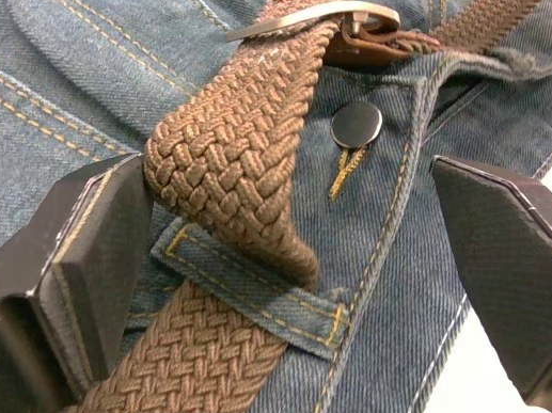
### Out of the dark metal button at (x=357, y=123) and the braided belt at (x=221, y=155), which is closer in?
The braided belt

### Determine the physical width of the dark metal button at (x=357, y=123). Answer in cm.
Around 1.6 cm

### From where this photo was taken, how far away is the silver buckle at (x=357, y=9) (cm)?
Around 11.7 cm

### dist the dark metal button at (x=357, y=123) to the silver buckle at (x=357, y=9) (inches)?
Around 1.4 in

